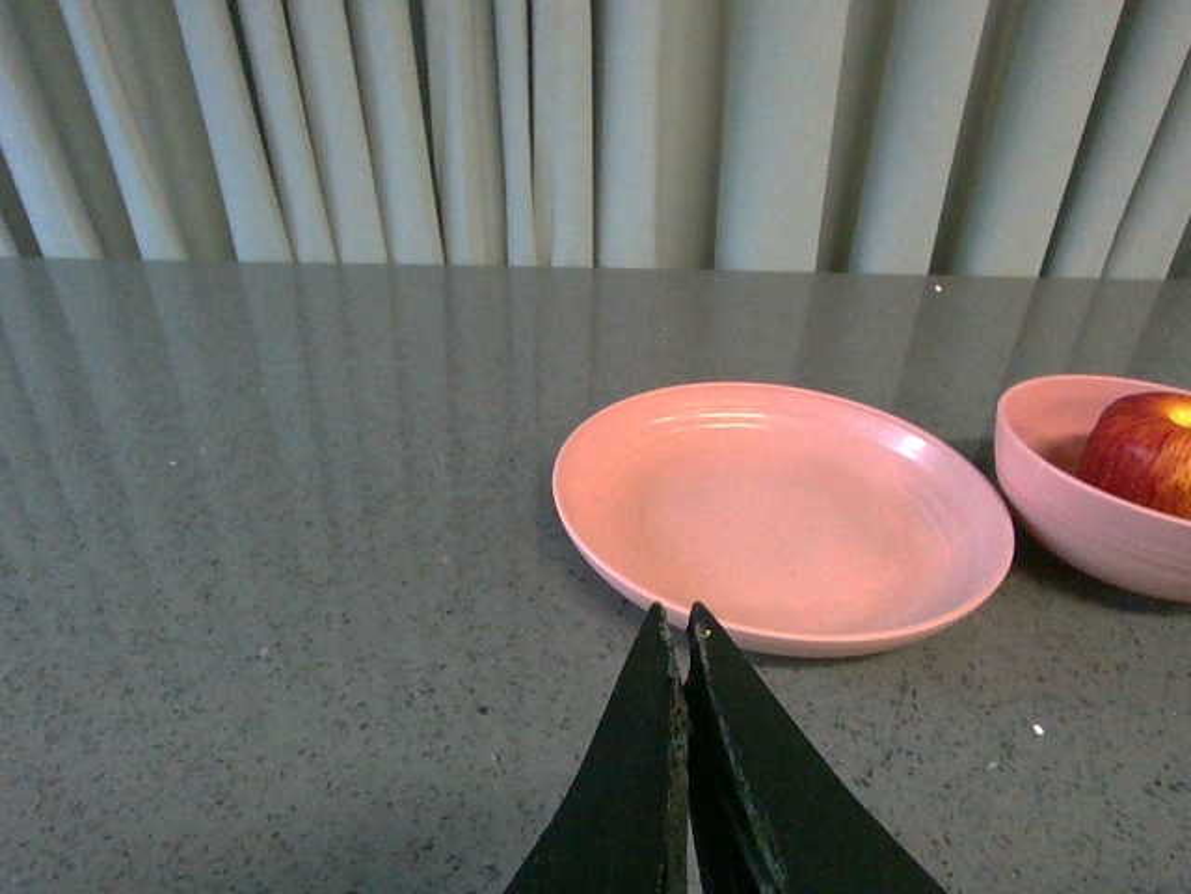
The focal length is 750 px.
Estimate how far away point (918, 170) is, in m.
0.66
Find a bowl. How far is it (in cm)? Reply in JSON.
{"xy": [1119, 541], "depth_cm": 27.0}
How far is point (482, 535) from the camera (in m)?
0.33
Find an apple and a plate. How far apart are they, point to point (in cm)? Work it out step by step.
Apple: pixel (1136, 457), depth ≈ 30.3 cm
Plate: pixel (832, 531), depth ≈ 33.1 cm
Difference across the image ≈ 12.2 cm
Depth difference = 33.1 - 30.3 = 2.8 cm
Distance = √(difference across the image² + depth difference²) = √(12.2² + 2.8²) = 12.5 cm
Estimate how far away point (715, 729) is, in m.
0.07
